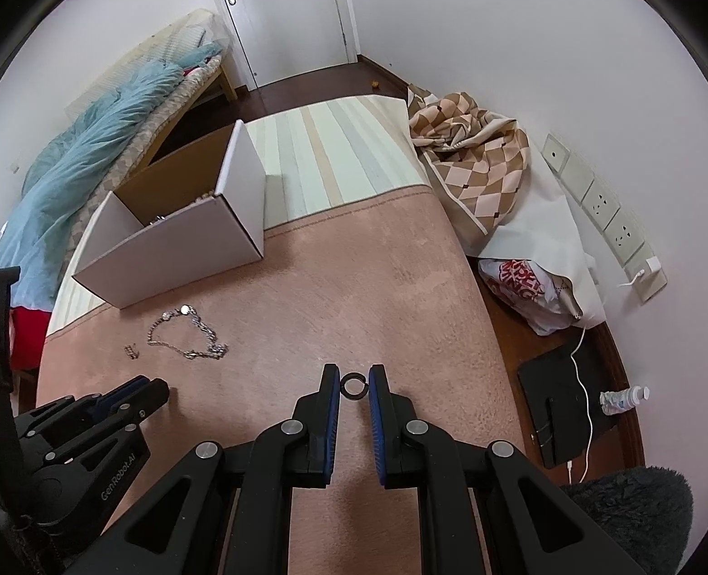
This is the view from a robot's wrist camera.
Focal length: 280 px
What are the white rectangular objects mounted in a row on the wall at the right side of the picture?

Electrical wall outlets

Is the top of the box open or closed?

Open

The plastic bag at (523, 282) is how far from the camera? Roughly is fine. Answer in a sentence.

The photo places the plastic bag at (523, 282) at a depth of 0.46 metres.

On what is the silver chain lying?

The silver chain is lying on the brown-covered table.

